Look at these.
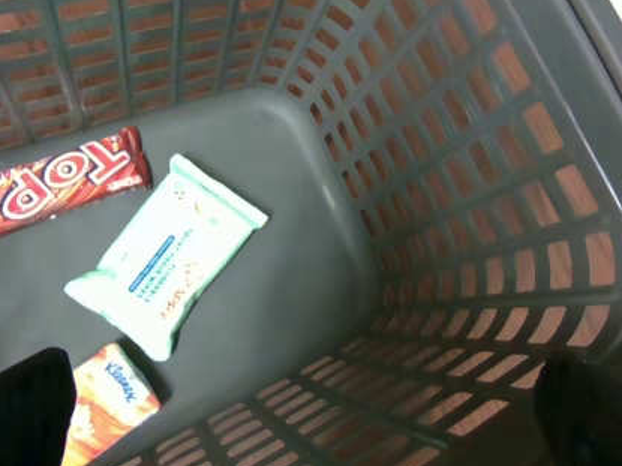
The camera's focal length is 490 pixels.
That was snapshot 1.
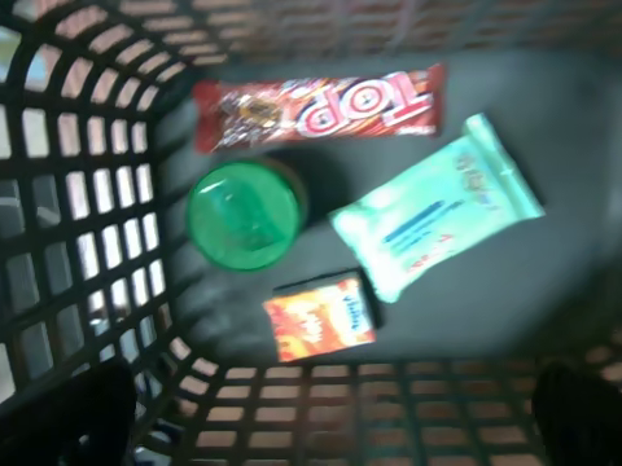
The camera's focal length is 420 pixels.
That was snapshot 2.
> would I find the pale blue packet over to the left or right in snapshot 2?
right
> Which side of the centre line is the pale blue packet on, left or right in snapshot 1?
left
